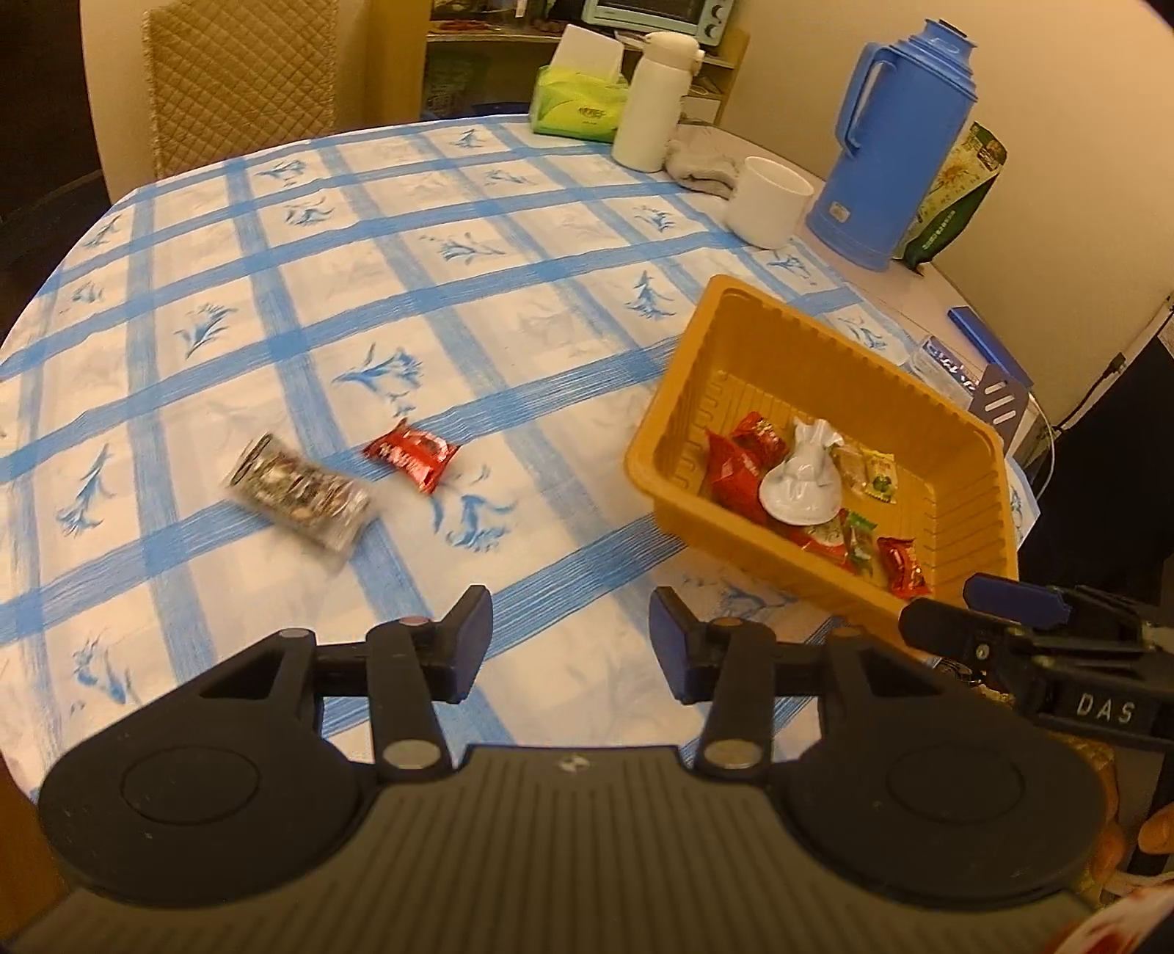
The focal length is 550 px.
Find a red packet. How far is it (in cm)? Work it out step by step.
Pixel: (410, 455)
Edge pixels: (397, 471), (422, 430)
Span in pixels = √((422 − 397)² + (471 − 430)²) = 48 px
Real span ≈ 2.7 cm
Depth = focal length × real span ÷ span in pixels = 550 × 2.7 ÷ 48 = 30.9 cm
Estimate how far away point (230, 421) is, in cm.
29.3
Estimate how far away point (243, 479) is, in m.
0.25
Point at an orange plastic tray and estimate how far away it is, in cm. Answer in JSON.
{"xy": [664, 433], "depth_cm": 27.3}
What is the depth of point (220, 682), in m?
0.07
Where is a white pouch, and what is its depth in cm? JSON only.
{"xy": [804, 477], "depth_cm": 32.0}
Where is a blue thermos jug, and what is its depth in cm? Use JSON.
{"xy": [899, 139], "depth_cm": 47.7}
